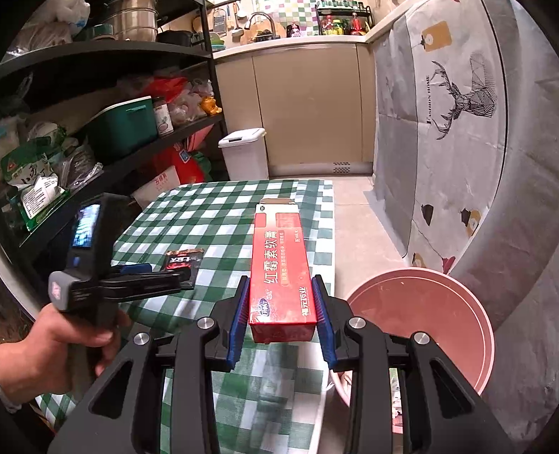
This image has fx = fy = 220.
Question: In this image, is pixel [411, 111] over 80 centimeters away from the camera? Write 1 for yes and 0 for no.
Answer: 0

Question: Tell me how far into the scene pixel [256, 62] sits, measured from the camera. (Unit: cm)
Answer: around 91.5 centimeters

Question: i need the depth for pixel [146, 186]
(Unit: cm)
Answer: around 62.3 centimeters

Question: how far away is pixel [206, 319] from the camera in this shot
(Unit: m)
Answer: around 0.079 meters

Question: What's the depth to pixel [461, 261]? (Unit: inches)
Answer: around 11.2 inches

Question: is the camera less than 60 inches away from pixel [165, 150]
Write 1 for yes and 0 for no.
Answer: 1

